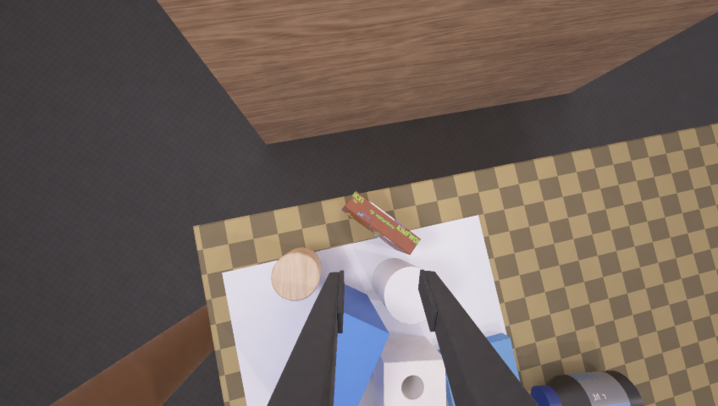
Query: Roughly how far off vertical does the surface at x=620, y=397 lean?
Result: 64°
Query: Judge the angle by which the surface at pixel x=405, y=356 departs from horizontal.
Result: 90°
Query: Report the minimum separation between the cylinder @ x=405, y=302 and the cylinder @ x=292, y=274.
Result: 5.7 cm
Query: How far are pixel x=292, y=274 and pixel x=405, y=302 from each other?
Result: 10.3 cm
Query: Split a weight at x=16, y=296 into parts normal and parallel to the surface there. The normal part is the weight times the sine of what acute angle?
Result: 90°
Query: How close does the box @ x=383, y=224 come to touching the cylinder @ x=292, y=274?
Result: 5.5 cm
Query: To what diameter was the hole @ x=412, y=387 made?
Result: 2.2 cm
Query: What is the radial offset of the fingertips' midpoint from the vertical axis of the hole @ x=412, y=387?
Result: 13.7 cm
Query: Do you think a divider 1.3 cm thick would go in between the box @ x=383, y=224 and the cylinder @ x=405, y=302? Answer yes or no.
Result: no
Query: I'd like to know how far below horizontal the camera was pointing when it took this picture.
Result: 82°
